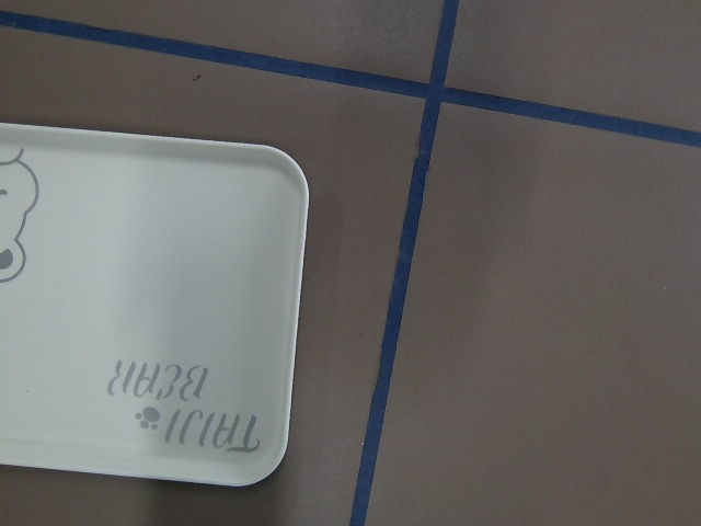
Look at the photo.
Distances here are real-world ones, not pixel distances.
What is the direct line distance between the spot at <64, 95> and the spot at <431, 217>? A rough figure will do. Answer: 0.26 m
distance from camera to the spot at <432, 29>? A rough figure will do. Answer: 0.34 m
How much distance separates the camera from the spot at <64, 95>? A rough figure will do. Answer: 0.34 m
